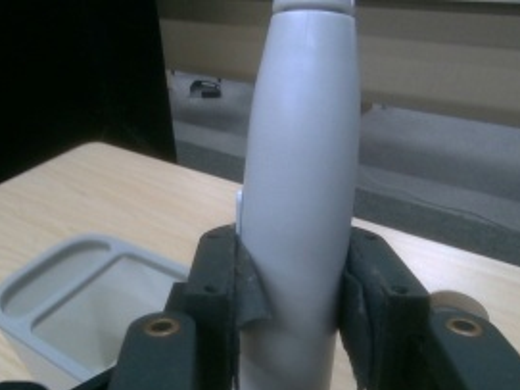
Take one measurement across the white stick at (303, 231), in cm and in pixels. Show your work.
Real size ~ 2.3 cm
Edge pixels: (243, 226), (348, 235)
Size in the image = sqrt((348 - 243)**2 + (235 - 226)**2) = 105 px
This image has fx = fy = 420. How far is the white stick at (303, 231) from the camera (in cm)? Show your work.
Depth = focal length * real size / size in the image = 420 * 2.3 / 105 = 9.2 cm
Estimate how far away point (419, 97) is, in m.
1.40
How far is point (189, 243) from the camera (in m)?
0.43
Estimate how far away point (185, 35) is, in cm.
164.8
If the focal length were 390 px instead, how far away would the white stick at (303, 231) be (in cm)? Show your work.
Depth = focal length * real size / size in the image = 390 * 2.3 / 105 = 8.5 cm
